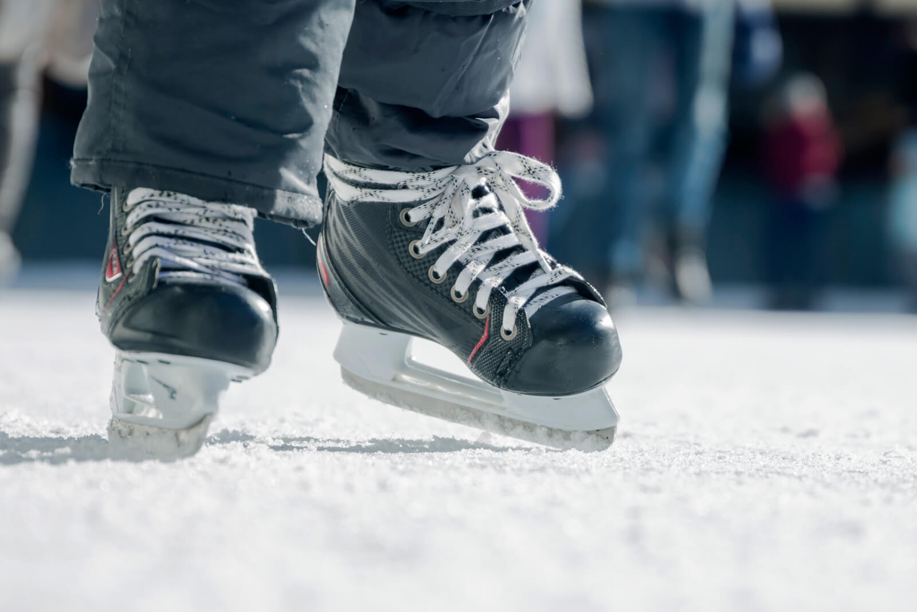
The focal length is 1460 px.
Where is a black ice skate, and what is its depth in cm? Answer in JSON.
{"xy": [467, 301], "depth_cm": 96.0}
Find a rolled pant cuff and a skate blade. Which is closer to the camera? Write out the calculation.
Rolled pant cuff: at (200, 188), depth ≈ 85.5 cm
Skate blade: at (470, 396), depth ≈ 98.9 cm
Compare the depths: 85.5 < 98.9
Answer: rolled pant cuff
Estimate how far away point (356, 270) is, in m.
1.021
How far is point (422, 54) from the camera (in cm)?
96.9
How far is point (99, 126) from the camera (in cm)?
86.2
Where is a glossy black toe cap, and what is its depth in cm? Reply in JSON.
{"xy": [201, 323], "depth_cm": 81.9}
